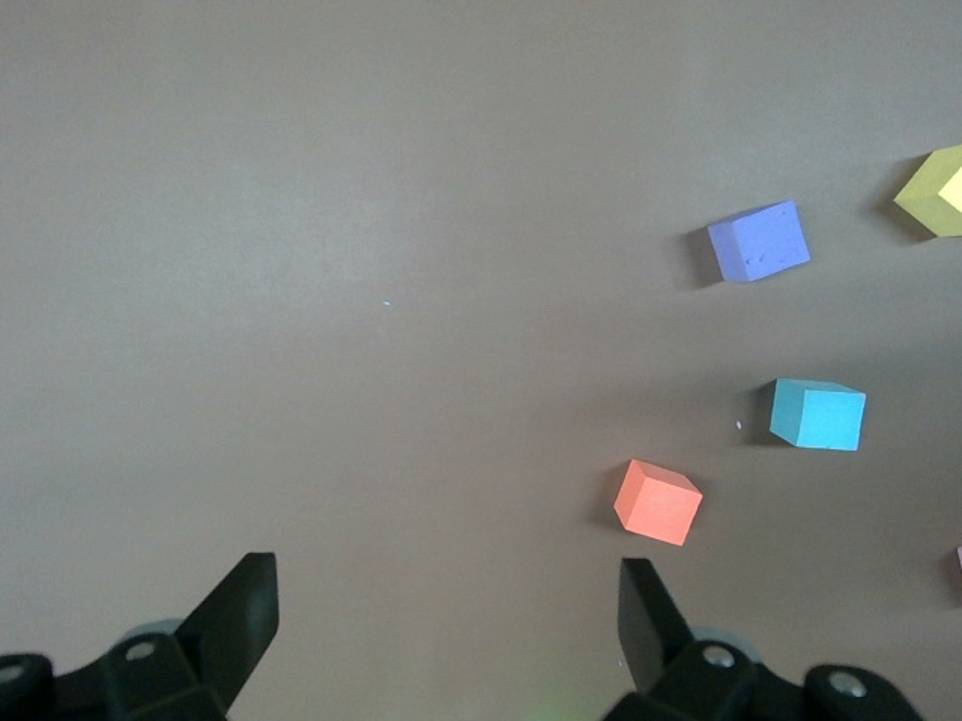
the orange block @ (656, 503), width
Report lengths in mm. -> about 79 millimeters
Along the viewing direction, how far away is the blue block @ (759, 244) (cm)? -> about 54.4 centimeters
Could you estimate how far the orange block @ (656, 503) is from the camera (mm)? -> about 594 millimeters
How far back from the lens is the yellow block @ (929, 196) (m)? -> about 0.552 meters
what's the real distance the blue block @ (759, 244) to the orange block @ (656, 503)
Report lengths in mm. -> about 273 millimeters
